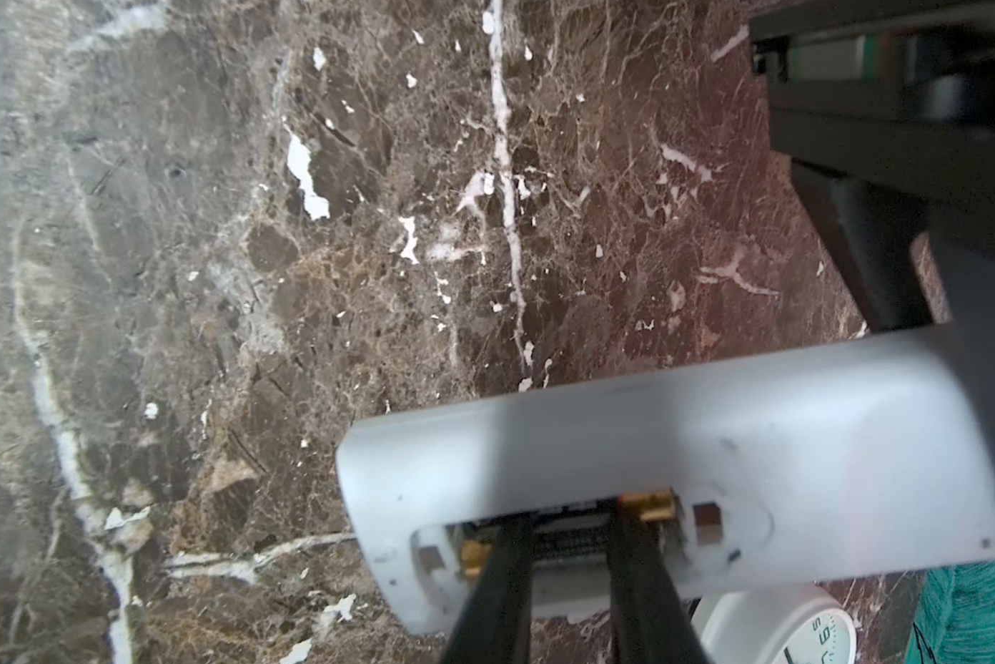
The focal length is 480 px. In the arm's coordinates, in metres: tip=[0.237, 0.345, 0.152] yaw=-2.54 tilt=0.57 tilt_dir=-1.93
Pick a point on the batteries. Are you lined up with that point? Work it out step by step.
Batteries: pixel (572, 544)
Where the gripper would land: (564, 547)
Gap right in the image ≈ 0.001 m
Gap up in the image ≈ 0.001 m
Image right, in the arm's axes = (cos(yaw), sin(yaw)) = (cos(-2.54), sin(-2.54)) = (-0.824, -0.566)
Image up, in the arm's axes = (-sin(yaw), cos(yaw)) = (0.566, -0.824)
Move = gap right × image right + gap up × image up = 0.001 × (-0.824, -0.566) + 0.001 × (0.566, -0.824) = (0.000, -0.001) m
Goal = tip + move = (0.237, 0.345) + (0.000, -0.001) = (0.237, 0.344) m
Distance to move = √(0.000² + (-0.001)²) = 0.001 m
Lined up (within 0.02 m)? 0.001 < 0.02, so yes
